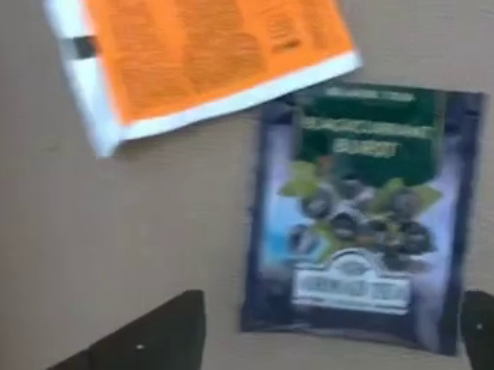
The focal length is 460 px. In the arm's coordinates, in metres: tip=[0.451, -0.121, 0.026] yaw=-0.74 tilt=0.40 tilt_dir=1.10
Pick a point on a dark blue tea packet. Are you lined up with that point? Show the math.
Dark blue tea packet: at (362, 221)
Going straight down, the gripper lands at: (339, 297)
Offset right in the picture ≈ 0.006 m
Offset up in the picture ≈ 0.022 m
Picture right, in the arm's axes = (cos(yaw), sin(yaw)) = (cos(-0.74), sin(-0.74)) = (0.738, -0.674)
Picture up, in the arm's axes = (-sin(yaw), cos(yaw)) = (0.674, 0.738)
Move = offset right × picture right + offset up × picture up = 0.006 × (0.738, -0.674) + 0.022 × (0.674, 0.738) = (0.019, 0.012) m
New position = tip + move = (0.451, -0.121) + (0.019, 0.012) = (0.470, -0.109) m
Length of the move = √(0.019² + 0.012²) = 0.022 m
Lined up (within 0.02 m)? 0.022 ≥ 0.02, so no
